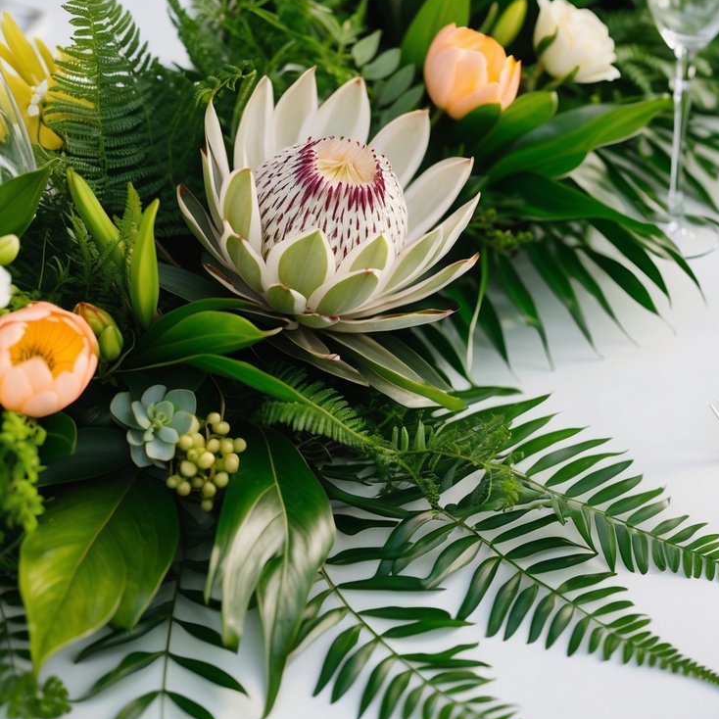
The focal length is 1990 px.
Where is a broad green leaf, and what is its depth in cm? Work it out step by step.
Position in the image: (270, 546)
Edges: (265, 712), (275, 433)
Apparent size = √((275 − 265)² + (712 − 433)²) = 279 px
True size ≈ 13.1 cm
Distance = focal length × true size ÷ apparent size = 1990 × 13.1 ÷ 279 = 93.4 cm
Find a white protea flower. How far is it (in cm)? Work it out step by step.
Position in the image: (329, 215)
Edges: (208, 132), (446, 311)
Apparent size = √((446 − 208)² + (311 − 132)²) = 298 px
True size ≈ 15.1 cm
Distance = focal length × true size ÷ apparent size = 1990 × 15.1 ÷ 298 = 100.8 cm
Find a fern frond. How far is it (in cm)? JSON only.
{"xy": [103, 88], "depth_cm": 105.4}
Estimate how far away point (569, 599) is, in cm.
96.6
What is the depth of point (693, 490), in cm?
103.7
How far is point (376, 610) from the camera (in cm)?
94.3
